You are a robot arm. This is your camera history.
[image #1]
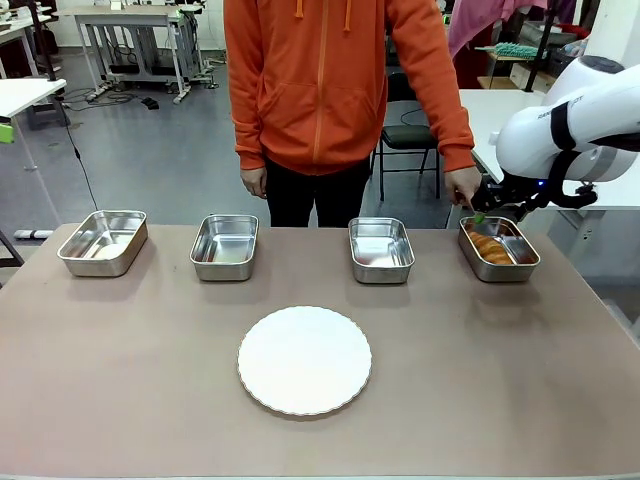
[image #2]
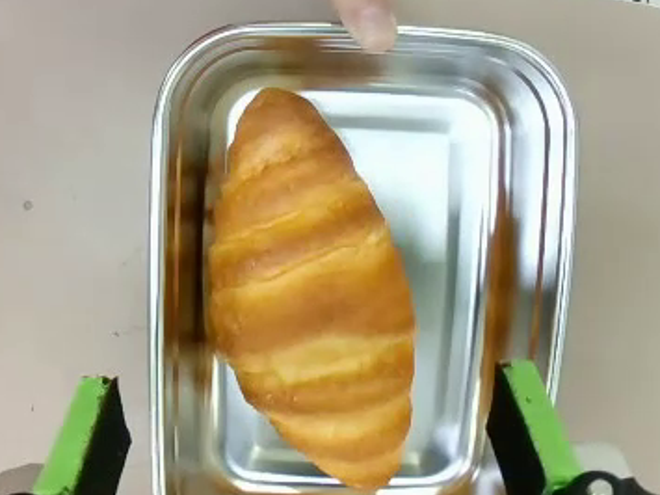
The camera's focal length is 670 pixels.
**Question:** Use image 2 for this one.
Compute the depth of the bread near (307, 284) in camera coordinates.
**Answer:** That's 20.5 cm.

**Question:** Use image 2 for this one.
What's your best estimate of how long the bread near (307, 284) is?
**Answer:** Estimated 12.1 cm.

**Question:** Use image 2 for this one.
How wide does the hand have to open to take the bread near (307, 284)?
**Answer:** Around 6.6 cm across.

